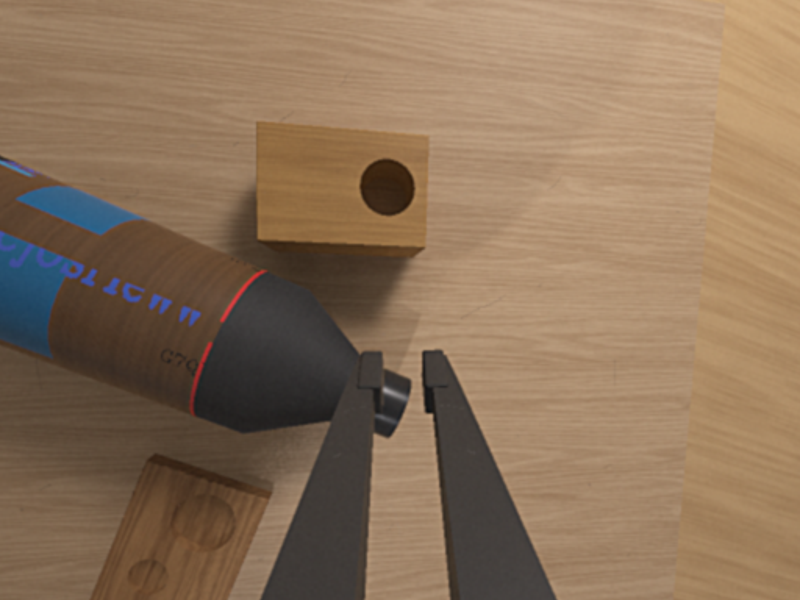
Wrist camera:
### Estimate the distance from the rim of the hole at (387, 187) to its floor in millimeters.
28 millimetres

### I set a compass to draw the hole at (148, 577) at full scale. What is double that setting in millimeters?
20 millimetres

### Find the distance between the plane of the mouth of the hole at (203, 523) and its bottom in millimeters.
6 millimetres

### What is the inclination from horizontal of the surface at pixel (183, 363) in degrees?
11 degrees

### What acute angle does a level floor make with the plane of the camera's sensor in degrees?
6 degrees

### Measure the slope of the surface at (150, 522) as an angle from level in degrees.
0 degrees

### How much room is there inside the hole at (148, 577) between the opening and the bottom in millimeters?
4 millimetres

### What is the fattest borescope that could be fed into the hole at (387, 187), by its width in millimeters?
24 millimetres

